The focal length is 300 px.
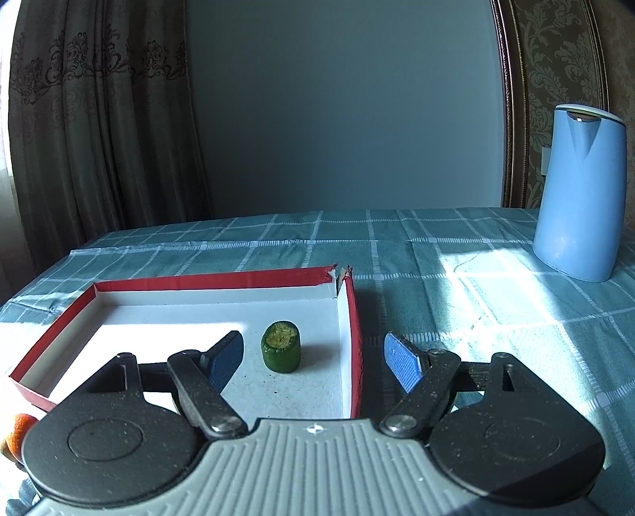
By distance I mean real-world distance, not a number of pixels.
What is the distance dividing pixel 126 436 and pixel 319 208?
1.147m

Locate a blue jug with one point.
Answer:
[580,190]

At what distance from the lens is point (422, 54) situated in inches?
30.30

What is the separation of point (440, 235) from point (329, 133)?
73.3cm

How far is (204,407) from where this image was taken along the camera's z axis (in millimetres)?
61

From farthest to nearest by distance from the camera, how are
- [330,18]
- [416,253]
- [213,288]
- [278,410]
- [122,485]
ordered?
[330,18]
[416,253]
[213,288]
[278,410]
[122,485]

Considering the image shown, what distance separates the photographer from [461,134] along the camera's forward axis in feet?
2.735

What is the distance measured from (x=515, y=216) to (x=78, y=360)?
742 millimetres

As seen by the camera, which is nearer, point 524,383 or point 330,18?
point 524,383

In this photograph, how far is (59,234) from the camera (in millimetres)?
718

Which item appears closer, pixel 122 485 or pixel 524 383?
pixel 122 485

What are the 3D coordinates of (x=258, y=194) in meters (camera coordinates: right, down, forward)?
(-0.250, -0.270, 1.231)

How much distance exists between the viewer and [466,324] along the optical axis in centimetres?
24.6

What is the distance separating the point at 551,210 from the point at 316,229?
37.4 centimetres

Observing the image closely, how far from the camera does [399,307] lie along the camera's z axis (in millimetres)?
283

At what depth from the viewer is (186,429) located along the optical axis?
51 mm

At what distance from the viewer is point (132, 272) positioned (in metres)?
0.413

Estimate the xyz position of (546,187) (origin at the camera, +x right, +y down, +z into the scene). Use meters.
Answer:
(0.335, -0.105, 0.332)
